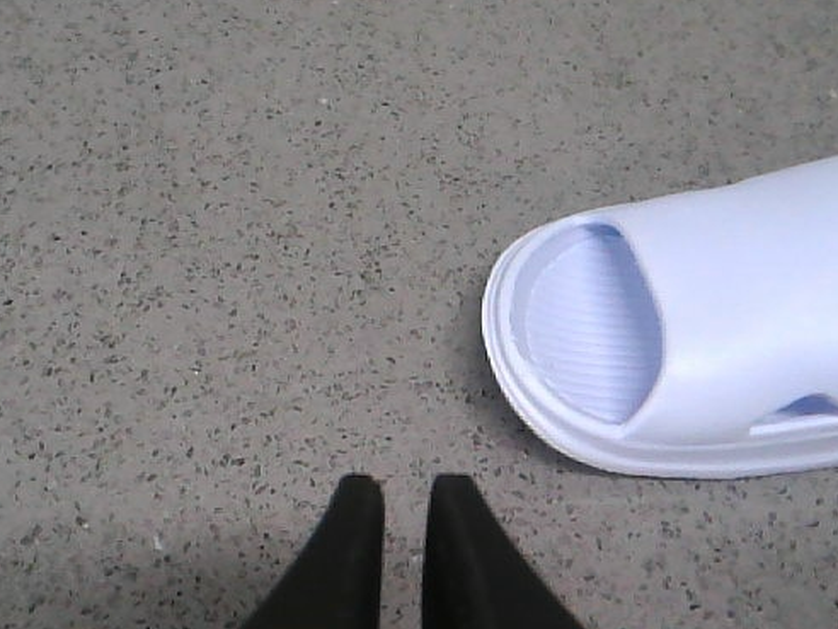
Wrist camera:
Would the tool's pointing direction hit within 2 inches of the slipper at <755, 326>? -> no
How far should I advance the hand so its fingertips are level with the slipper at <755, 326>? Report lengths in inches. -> Approximately 4.9 inches.
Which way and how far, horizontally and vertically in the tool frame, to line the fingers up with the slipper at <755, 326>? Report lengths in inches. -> Right by 4.0 inches / down by 0.8 inches.
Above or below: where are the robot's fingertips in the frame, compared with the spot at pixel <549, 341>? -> Below.
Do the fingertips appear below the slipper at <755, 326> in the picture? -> Yes.
